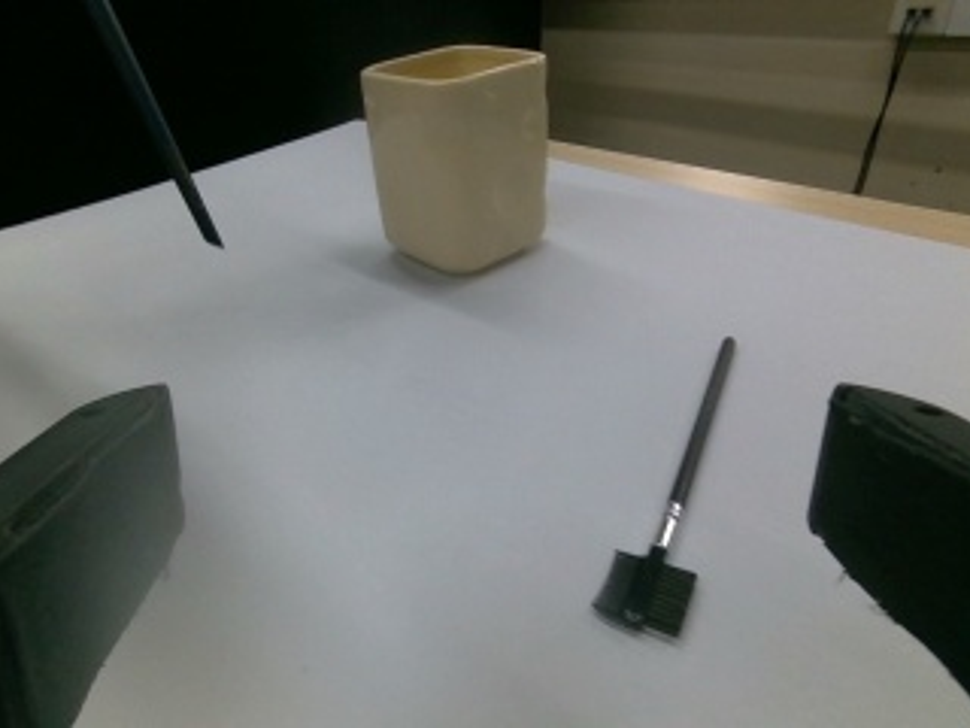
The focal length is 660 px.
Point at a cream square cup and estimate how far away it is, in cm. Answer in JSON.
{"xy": [456, 98], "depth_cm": 32.5}
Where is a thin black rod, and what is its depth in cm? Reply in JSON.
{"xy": [692, 453], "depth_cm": 24.5}
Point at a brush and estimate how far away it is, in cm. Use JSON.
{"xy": [644, 599], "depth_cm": 19.6}
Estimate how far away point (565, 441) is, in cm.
26.1
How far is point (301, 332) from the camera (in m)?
0.354
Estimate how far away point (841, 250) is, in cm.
36.6
